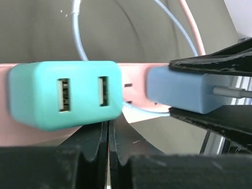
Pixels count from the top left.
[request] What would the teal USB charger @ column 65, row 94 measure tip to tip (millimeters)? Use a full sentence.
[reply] Taking its longest dimension, the teal USB charger @ column 65, row 94 measures about 51 millimeters.
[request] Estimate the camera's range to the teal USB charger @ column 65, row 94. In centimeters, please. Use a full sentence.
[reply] Looking through the camera, the teal USB charger @ column 65, row 94 is about 8.9 centimeters away.
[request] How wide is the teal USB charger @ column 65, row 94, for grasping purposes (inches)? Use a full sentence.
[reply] Edge to edge, the teal USB charger @ column 65, row 94 spans 1.0 inches.
